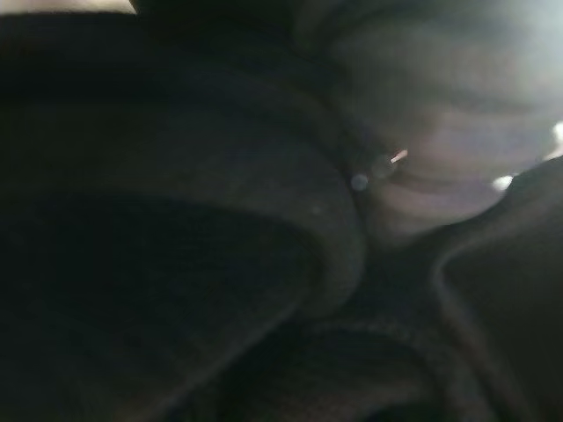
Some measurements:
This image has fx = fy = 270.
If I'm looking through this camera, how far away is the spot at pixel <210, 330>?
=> 1.8 inches
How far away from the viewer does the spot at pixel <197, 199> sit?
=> 2.1 inches
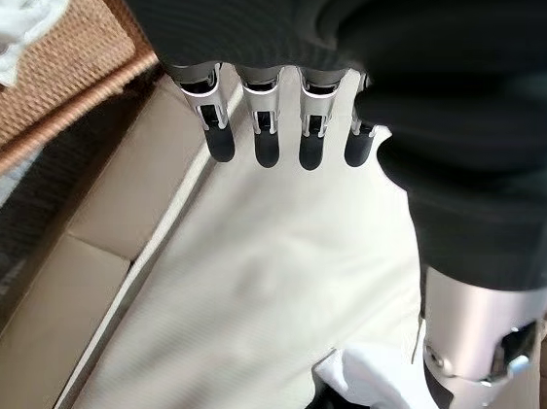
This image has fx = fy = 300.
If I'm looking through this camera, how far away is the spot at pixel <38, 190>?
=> 18.8 inches
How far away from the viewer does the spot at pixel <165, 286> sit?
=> 13.4 inches
